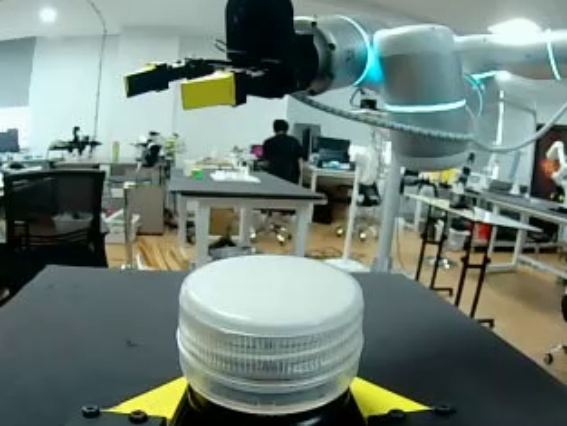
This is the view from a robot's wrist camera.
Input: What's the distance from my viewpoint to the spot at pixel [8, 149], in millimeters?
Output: 3390 mm
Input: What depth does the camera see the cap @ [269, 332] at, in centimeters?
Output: 6.9 cm
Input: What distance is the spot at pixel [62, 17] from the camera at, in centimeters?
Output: 300.0 cm
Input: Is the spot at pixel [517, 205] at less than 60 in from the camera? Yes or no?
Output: no
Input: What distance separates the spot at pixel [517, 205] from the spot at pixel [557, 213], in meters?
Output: 0.407 m
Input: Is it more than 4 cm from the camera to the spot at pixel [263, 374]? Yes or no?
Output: yes
